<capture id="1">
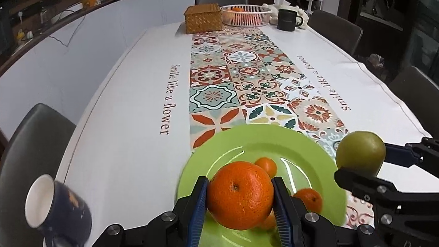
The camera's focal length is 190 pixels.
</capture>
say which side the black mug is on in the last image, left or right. right
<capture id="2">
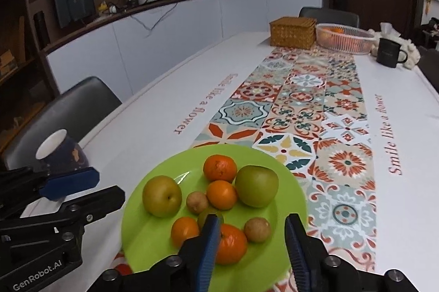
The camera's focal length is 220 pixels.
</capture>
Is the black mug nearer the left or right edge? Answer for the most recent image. right
